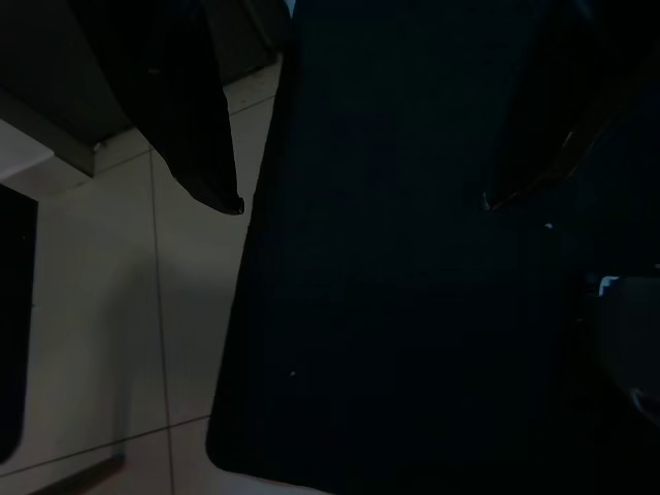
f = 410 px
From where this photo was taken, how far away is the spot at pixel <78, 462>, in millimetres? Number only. 772
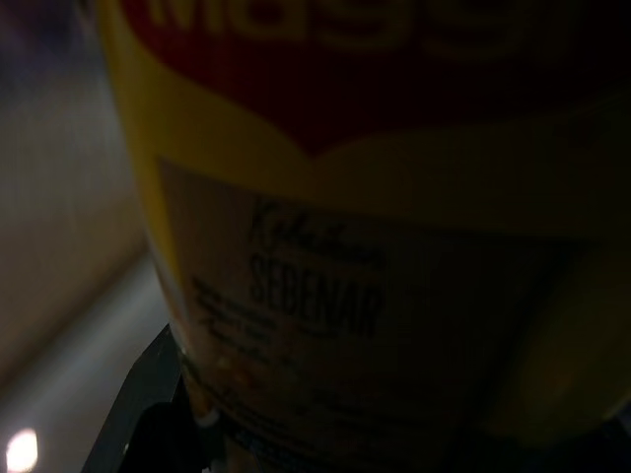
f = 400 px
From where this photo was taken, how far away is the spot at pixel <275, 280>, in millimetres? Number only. 54
